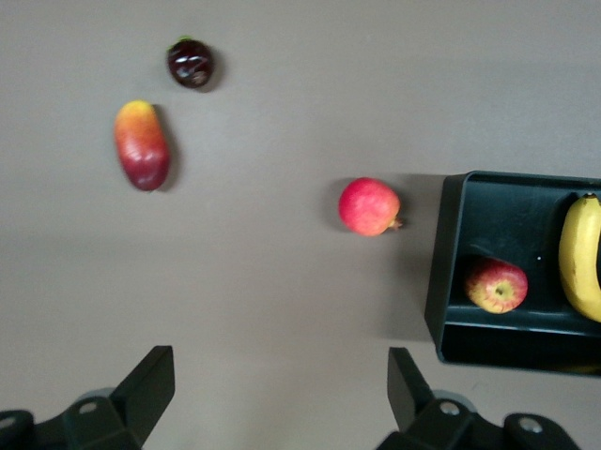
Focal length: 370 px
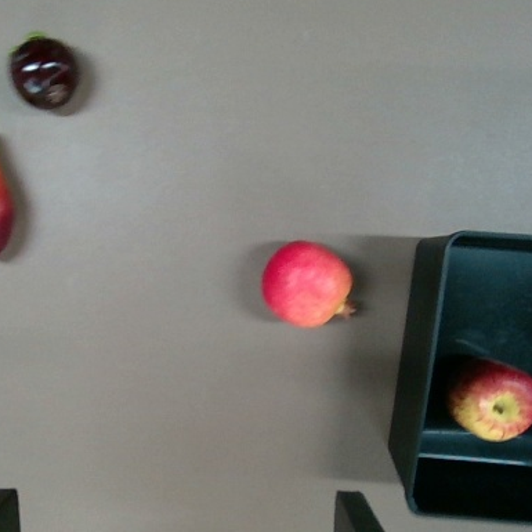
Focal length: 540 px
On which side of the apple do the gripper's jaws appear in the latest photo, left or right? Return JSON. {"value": "left"}
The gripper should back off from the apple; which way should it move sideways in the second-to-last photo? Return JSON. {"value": "left"}
